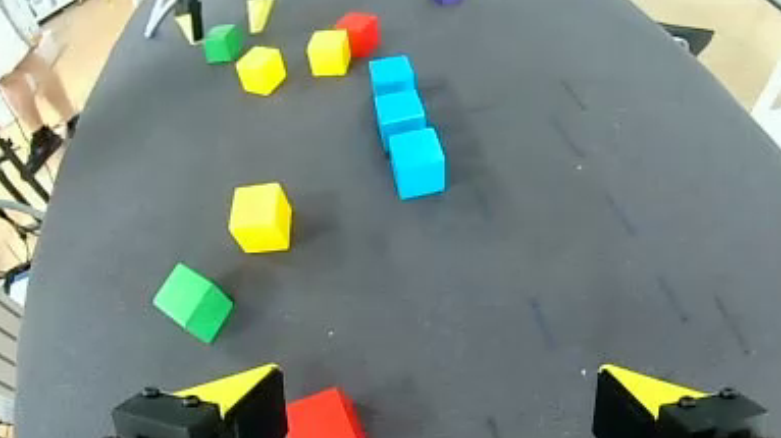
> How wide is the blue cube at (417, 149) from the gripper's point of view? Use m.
About 0.030 metres, judging by the image.
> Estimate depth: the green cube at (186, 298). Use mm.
Close to 198 millimetres.
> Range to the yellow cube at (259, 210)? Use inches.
Maybe 9.2 inches.
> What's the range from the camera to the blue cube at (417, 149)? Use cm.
It's roughly 26.1 centimetres from the lens.
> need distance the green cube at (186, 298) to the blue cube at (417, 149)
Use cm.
They're about 16.1 centimetres apart.
